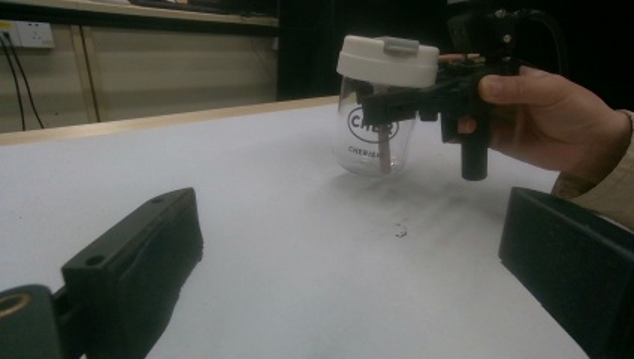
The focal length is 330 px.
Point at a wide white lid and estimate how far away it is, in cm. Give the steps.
Location: (391, 62)
Edges: (340, 54), (436, 67)
Span in the image = √((436 - 340)² + (67 - 54)²) = 97 px
Physical span ≈ 7.7 cm
Depth = focal length · physical span / span in the image = 330 · 7.7 / 97 = 26.2 cm
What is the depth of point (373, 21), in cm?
116.2
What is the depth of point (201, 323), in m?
0.173
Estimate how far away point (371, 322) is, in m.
0.186
